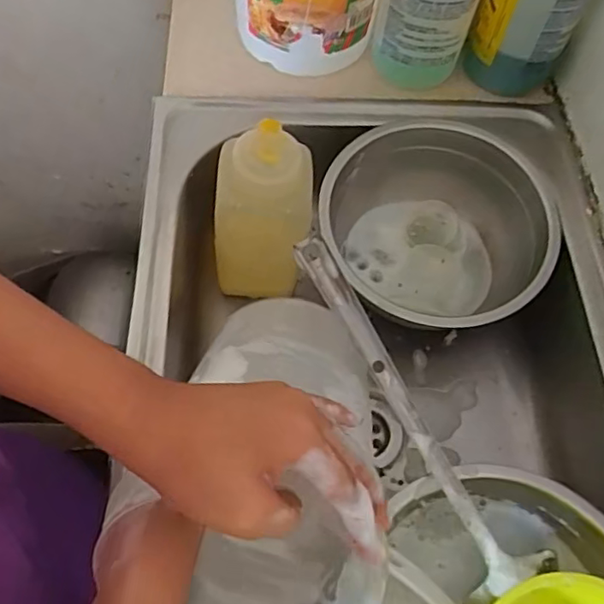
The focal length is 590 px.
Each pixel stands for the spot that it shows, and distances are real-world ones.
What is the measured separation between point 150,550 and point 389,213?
42.6cm

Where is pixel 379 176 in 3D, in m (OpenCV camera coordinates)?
(0.082, -0.132, 0.618)

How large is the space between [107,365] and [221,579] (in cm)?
21.4

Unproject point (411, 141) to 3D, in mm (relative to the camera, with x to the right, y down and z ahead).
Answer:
(109, -160, 583)

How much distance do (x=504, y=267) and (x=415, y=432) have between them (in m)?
0.256

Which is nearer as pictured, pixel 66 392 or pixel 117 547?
pixel 66 392

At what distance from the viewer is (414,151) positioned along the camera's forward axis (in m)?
0.590

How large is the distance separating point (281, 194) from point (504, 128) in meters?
0.264

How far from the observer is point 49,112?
0.870 metres

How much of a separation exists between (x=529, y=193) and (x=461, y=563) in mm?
340

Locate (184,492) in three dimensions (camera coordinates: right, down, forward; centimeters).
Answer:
(-5.3, 8.6, 26.3)

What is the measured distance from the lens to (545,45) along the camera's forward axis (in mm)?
533

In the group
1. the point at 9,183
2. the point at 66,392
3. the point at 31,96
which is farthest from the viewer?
the point at 9,183

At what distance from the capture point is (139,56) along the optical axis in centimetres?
77.8

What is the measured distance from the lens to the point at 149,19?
72.5cm

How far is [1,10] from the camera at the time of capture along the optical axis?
0.721 metres

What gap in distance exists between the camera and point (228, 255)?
0.518 metres

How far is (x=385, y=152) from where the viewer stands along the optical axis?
60.0 centimetres

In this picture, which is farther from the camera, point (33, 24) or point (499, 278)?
point (33, 24)

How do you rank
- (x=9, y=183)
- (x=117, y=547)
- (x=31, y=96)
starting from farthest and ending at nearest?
(x=9, y=183), (x=31, y=96), (x=117, y=547)

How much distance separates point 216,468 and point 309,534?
21.5 cm

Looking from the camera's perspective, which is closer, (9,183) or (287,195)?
(287,195)

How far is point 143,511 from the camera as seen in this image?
31.4cm
